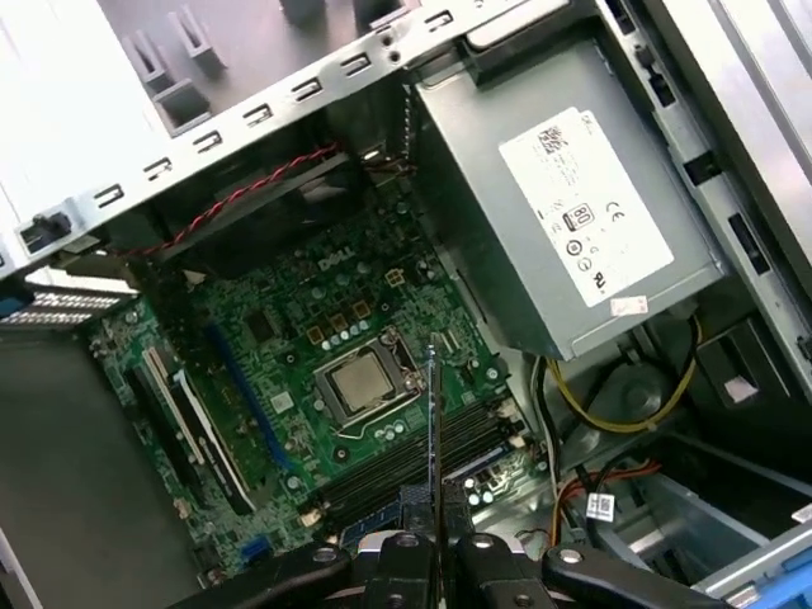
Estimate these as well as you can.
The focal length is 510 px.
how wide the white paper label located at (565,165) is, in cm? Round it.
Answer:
Around 4 cm, I'd say.
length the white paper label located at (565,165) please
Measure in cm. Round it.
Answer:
It measures roughly 8 cm.
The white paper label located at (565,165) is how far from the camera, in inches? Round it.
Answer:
Maybe 8 in.
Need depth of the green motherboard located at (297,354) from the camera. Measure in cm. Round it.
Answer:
About 35 cm.
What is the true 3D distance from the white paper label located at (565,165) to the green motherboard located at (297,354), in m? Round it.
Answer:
Just about 0.22 m.
